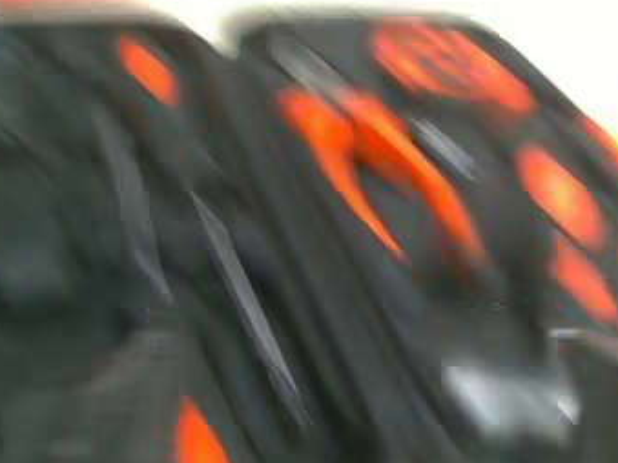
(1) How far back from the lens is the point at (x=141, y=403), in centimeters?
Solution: ~7.9 cm.
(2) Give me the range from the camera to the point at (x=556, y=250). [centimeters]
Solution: ~24.9 cm.
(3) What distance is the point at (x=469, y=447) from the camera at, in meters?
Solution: ~0.198 m.
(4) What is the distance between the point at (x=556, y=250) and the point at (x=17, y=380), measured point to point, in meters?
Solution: ~0.178 m.
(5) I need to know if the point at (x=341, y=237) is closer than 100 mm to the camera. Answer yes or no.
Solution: No.
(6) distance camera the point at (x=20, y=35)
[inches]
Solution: ~11.8 in.
